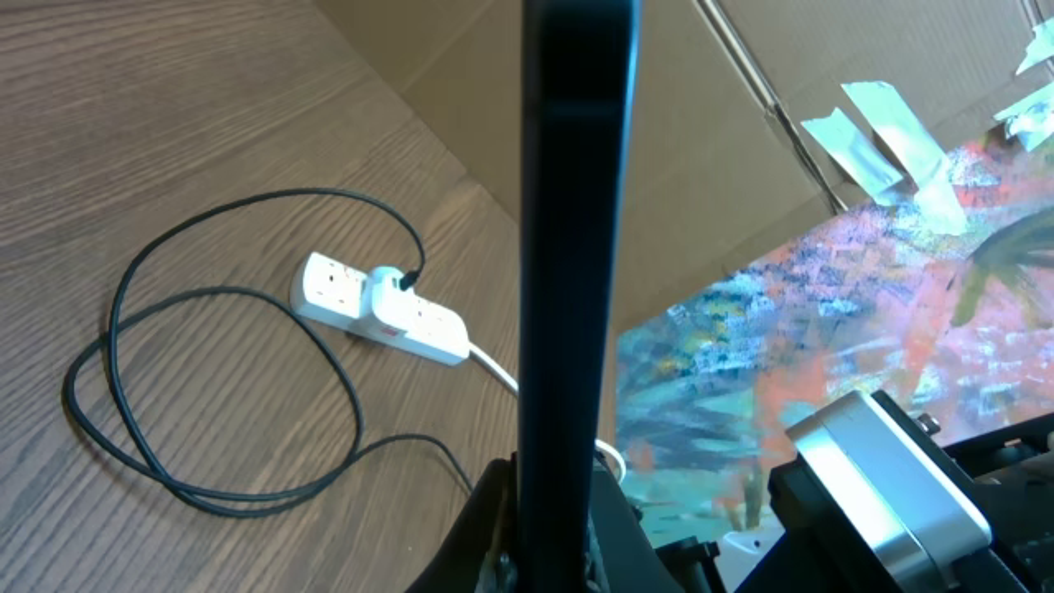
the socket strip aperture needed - 2.8 inches
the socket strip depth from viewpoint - 19.8 inches
